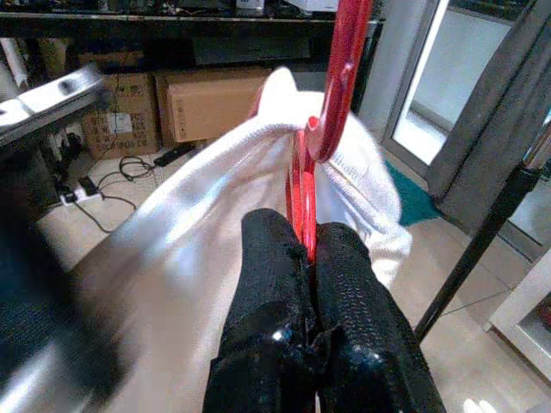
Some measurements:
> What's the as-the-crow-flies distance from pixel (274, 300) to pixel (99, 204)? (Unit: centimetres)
145.8 cm.
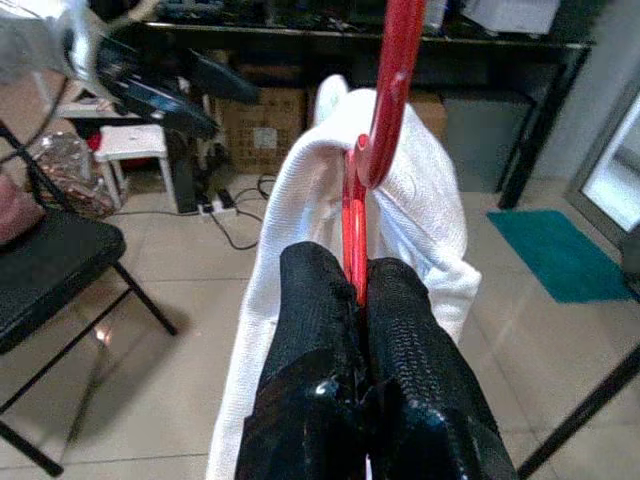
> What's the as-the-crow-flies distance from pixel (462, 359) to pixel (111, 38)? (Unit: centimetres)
30.8 cm.
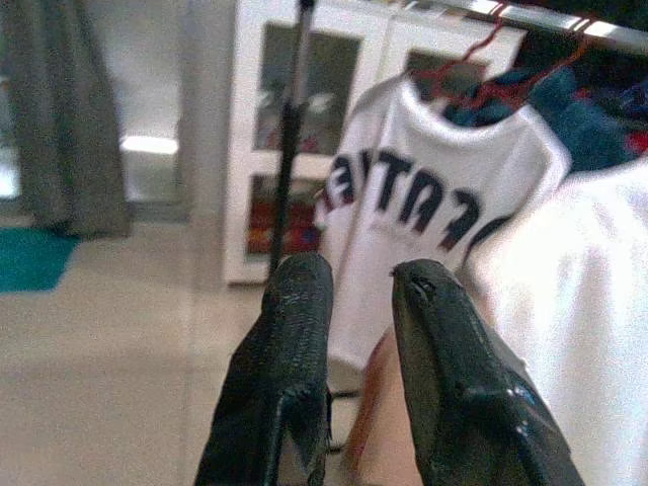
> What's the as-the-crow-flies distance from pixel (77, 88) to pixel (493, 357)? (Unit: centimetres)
126.0 cm.
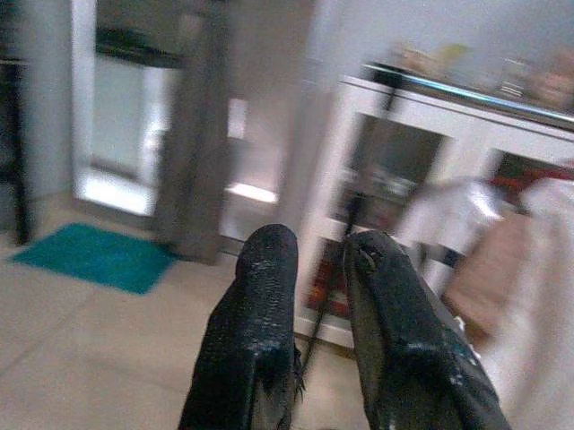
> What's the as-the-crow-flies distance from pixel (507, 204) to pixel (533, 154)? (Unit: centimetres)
47.0 cm.
